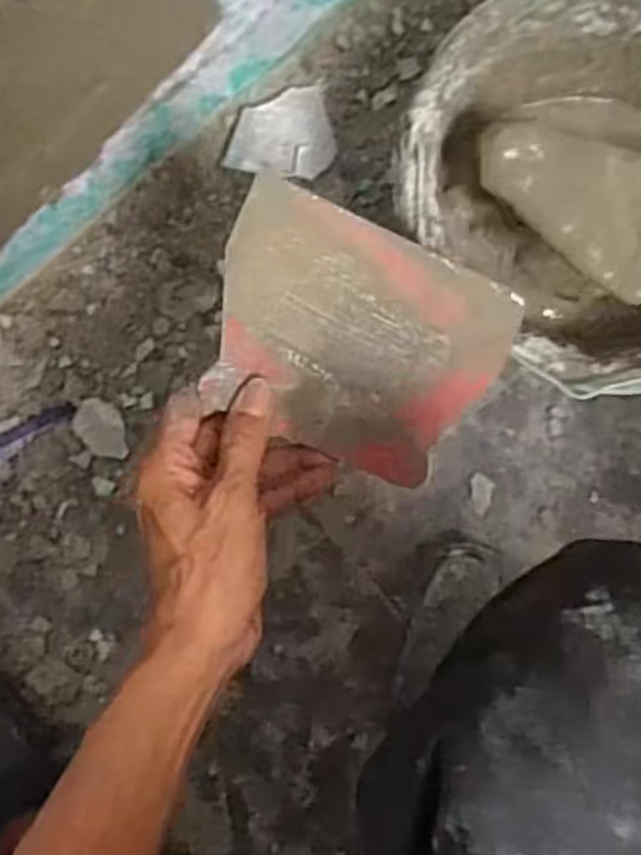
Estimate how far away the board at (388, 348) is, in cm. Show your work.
Opposite edges: (226, 240), (500, 375)
Actual size ≈ 17.2 cm
Apparent size = √((500 − 226)² + (375 − 240)²) = 305 px
Focal length ≈ 880 px
Depth = focal length × actual size / apparent size = 880 × 17.2 / 305 = 49.6 cm
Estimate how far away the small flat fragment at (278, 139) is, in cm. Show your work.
Opposite edges: (225, 146), (337, 145)
Actual size ≈ 9.6 cm
Apparent size = √((337 − 225)² + (146 − 145)²) = 112 px
Depth = focal length × actual size / apparent size = 880 × 9.6 / 112 = 75.4 cm
